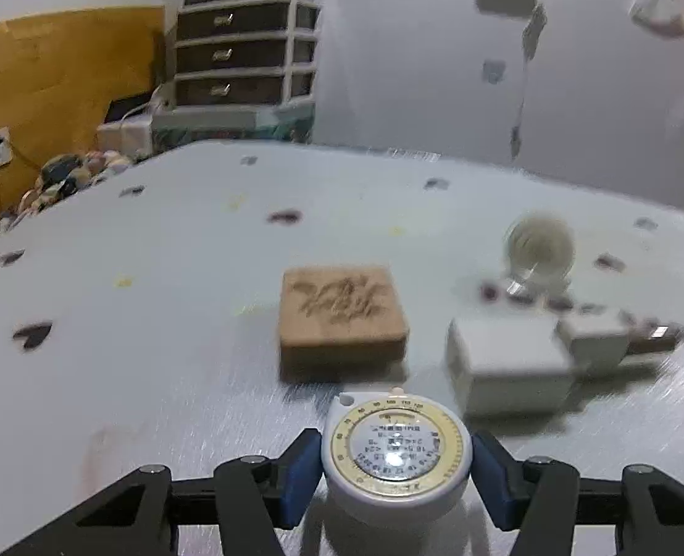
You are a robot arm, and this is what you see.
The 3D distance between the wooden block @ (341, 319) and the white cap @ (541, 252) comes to 16.1 cm.
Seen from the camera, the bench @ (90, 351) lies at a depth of 23.8 cm.
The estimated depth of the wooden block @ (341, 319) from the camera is 23.2 cm.
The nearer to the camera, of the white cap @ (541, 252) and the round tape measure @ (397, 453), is the round tape measure.
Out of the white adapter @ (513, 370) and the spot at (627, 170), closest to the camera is the white adapter @ (513, 370).
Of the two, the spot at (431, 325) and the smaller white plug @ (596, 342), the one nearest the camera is the smaller white plug @ (596, 342).
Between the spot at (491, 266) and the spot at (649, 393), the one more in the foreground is the spot at (649, 393).
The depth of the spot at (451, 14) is 100.9 cm.
